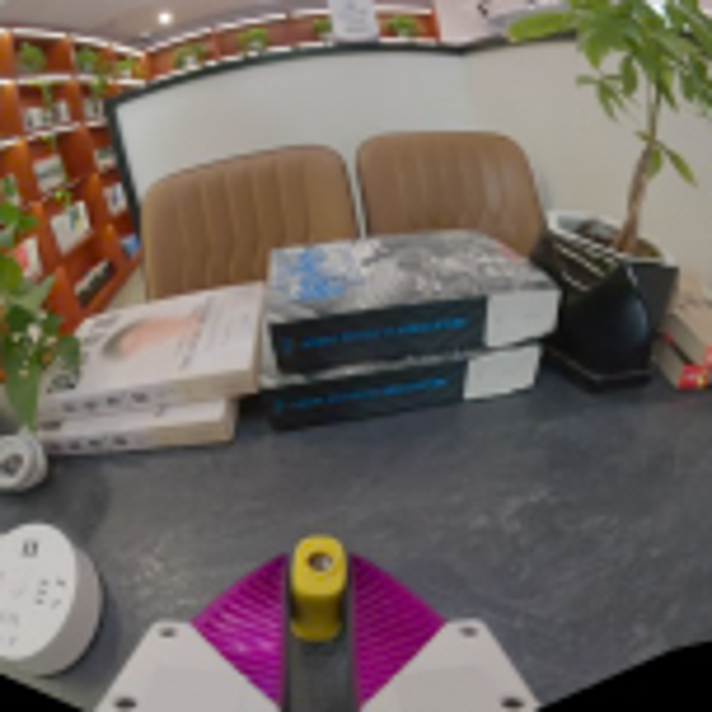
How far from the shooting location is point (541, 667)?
0.138 m

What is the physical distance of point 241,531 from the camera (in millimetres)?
223

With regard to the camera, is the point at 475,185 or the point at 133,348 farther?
the point at 475,185

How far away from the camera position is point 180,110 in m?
1.044

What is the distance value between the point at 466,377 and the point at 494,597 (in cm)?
15.9

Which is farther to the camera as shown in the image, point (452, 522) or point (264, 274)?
point (264, 274)

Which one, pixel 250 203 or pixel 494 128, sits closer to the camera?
pixel 250 203

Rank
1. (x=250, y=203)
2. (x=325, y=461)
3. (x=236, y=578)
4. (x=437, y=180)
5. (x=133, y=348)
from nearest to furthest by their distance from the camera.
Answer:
1. (x=236, y=578)
2. (x=325, y=461)
3. (x=133, y=348)
4. (x=250, y=203)
5. (x=437, y=180)

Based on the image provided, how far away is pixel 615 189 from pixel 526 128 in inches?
14.13

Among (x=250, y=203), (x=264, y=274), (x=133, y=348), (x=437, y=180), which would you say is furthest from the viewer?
(x=437, y=180)

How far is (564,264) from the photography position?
0.279 m

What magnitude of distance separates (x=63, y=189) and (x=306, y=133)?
2108 mm

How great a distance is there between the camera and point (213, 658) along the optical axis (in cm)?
7.2

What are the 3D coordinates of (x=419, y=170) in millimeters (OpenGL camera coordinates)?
(142, 396, -807)

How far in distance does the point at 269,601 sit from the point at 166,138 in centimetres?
138.1

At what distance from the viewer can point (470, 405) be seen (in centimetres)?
30.1

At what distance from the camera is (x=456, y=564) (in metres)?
0.196

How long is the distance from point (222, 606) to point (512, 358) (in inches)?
10.23

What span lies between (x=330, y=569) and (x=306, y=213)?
0.690m

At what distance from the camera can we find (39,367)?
0.265 metres

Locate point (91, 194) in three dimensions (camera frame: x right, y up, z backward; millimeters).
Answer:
(-1972, 1317, -2491)

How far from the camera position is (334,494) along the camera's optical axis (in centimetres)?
24.4

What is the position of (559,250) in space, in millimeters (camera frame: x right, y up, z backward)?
(158, 83, -280)
